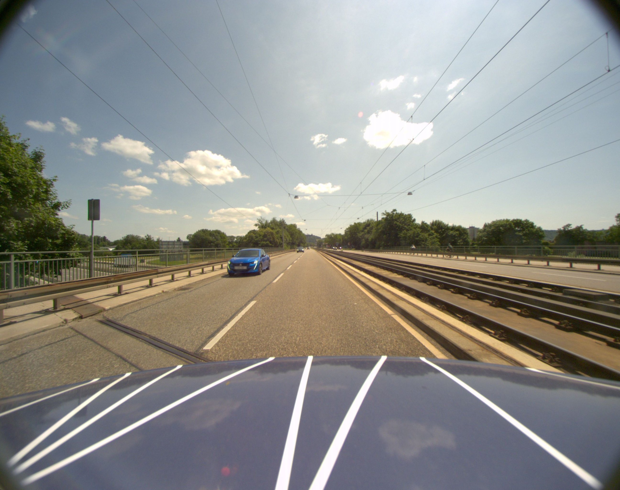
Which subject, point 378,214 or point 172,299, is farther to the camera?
point 378,214

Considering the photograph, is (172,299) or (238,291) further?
(238,291)

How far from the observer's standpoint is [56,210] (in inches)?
399

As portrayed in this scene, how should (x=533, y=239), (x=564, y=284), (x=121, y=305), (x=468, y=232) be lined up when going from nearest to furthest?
(x=121, y=305) → (x=564, y=284) → (x=533, y=239) → (x=468, y=232)

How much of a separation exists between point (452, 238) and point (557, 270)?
68673 millimetres

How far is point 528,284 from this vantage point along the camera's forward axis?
844cm

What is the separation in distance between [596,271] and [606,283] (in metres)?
5.92

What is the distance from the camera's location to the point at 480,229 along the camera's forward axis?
77572 mm

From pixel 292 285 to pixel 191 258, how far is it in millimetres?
11761

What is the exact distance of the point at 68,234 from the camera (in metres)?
10.0

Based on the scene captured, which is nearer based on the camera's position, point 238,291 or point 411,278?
point 238,291

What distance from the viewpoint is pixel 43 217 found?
8.79 m

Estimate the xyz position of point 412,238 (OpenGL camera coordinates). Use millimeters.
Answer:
(23999, 2173, -51462)

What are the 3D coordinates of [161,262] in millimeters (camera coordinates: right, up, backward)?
(-9403, -967, -13630)

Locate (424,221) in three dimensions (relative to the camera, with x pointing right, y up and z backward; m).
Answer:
(28.91, 6.61, -55.72)

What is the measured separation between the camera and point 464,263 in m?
21.7

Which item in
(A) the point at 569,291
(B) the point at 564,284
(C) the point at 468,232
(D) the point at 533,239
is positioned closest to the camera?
(A) the point at 569,291

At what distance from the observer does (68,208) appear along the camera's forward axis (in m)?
10.4

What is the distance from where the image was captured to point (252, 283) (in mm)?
9846

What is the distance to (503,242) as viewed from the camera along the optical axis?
71.3 m

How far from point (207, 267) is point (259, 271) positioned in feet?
10.2

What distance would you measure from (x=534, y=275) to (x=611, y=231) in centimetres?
11215

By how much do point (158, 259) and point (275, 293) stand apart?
1007 centimetres
